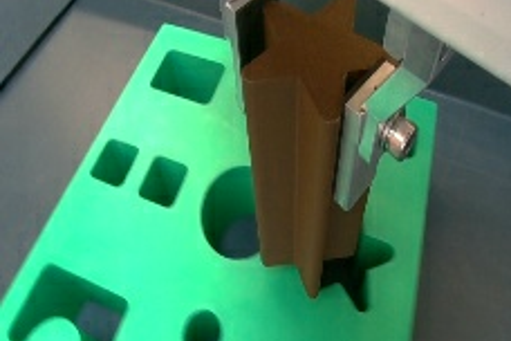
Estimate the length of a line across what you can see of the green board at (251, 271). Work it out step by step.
True size ≈ 23.1 cm
Endpoints: (36, 245), (416, 291)
Size in the image = √((416 − 36)² + (291 − 245)²) = 383 px
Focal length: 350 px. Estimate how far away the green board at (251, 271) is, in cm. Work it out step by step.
Distance = focal length × true size ÷ size in the image = 350 × 23.1 ÷ 383 = 21.1 cm
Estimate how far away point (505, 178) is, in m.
0.285
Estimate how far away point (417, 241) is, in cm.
21.1
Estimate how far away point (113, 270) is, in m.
0.208
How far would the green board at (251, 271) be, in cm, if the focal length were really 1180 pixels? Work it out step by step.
Distance = focal length × true size ÷ size in the image = 1180 × 23.1 ÷ 383 = 71.2 cm
